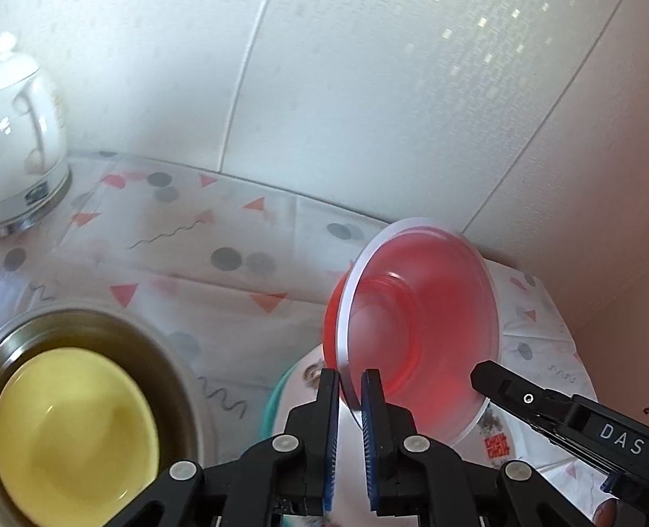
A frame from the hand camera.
> i need the depth for the surface at (x=537, y=200)
Round it.
I'd estimate 19 in.
> The surface at (x=536, y=397) or the surface at (x=137, y=231), which one's closer?
The surface at (x=536, y=397), by the look of it.
> What's the z-distance of the surface at (x=283, y=360) from the camera? Round it.
About 10 in.
> Please determine whether the surface at (x=255, y=23) is closer to the camera than the surface at (x=315, y=126). (yes/no)
yes
> What's the z-distance of the surface at (x=478, y=431) from the camera? Round it.
It's 9 in away.
